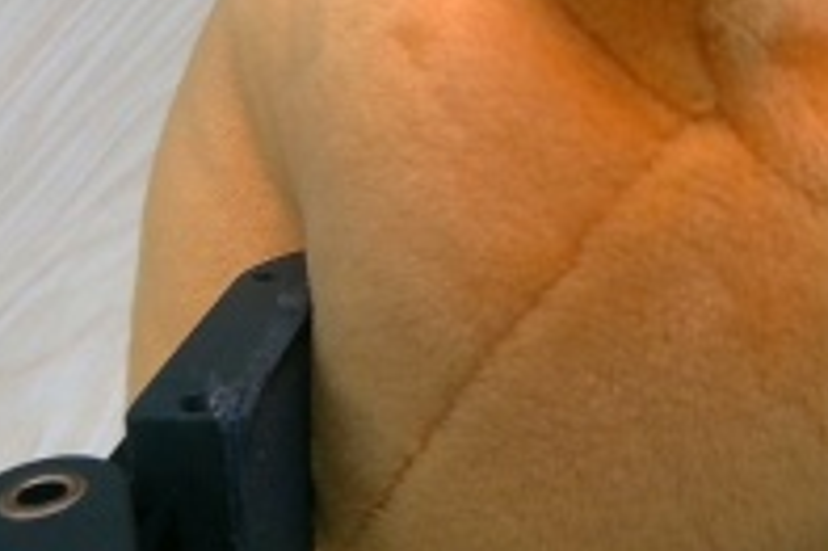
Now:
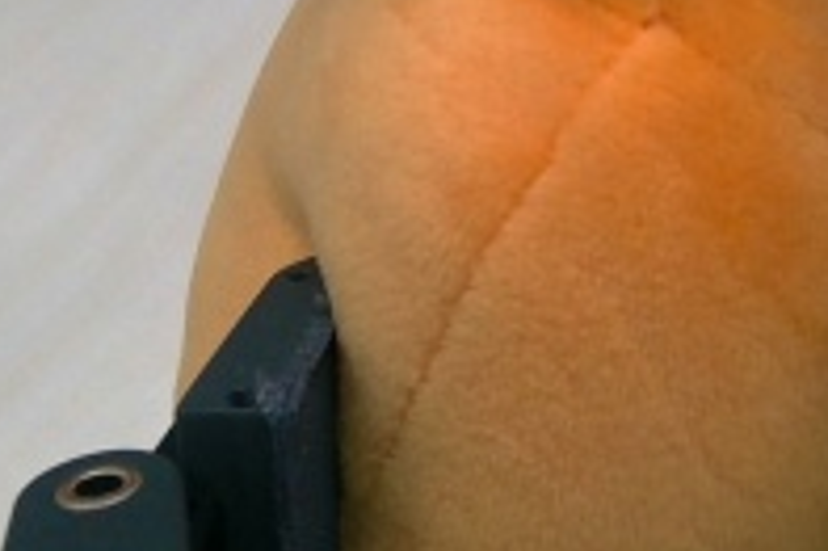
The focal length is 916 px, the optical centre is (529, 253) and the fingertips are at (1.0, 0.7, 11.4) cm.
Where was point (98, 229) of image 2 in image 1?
out of view
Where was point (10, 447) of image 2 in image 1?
out of view
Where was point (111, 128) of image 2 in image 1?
out of view
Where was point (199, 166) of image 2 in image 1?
[100, 54]
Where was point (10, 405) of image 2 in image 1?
out of view
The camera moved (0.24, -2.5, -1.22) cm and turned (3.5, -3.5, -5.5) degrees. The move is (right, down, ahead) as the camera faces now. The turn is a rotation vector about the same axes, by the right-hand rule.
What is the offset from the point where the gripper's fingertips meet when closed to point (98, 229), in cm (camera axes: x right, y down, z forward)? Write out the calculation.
In image 1: out of view, so can't triangulate
Estimated depth ≈ 27.6 cm
Right of the camera = (x − centre x) × depth ÷ focal length = (98 − 529) × 27.6 ÷ 916 = -13.0 cm
Down from the camera = (y − centre y) × depth ÷ focal length = (229 − 253) × 27.6 ÷ 916 = -0.7 cm
From the fingertips = (right, down, depth) − fingertips = (-13.0, -0.7, 27.6) − (1.0, 0.7, 11.4) = (-14.0, -1.4, 16.2) cm
Between the fingers? no
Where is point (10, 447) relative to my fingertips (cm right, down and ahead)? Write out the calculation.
In image 1: out of view, so can't triangulate
Estimated depth ≈ 21.7 cm
Right of the camera = (x − centre x) × depth ÷ focal length = (10 − 529) × 21.7 ÷ 916 = -12.3 cm
Down from the camera = (y − centre y) × depth ÷ focal length = (447 − 253) × 21.7 ÷ 916 = 4.6 cm
From the fingertips = (right, down, depth) − fingertips = (-12.3, 4.6, 21.7) − (1.0, 0.7, 11.4) = (-13.3, 3.9, 10.3) cm
Between the fingers? no
